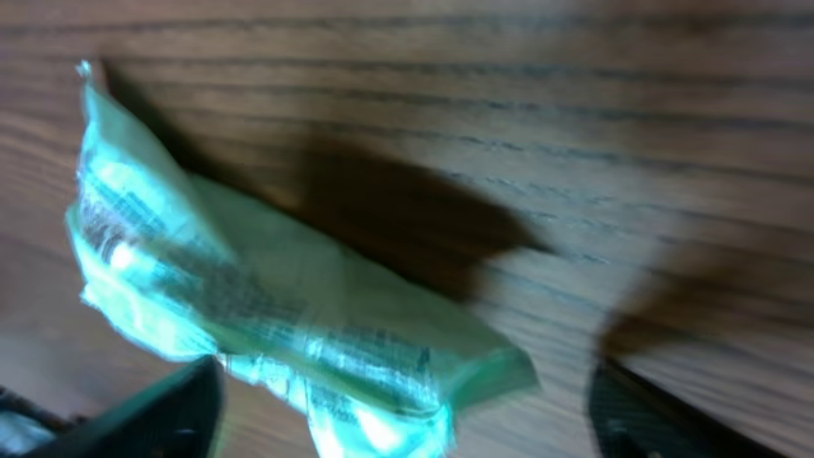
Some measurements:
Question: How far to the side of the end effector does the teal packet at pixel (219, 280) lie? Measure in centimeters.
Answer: 4.0 cm left

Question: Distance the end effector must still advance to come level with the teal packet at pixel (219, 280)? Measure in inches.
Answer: Roughly 0.2 in

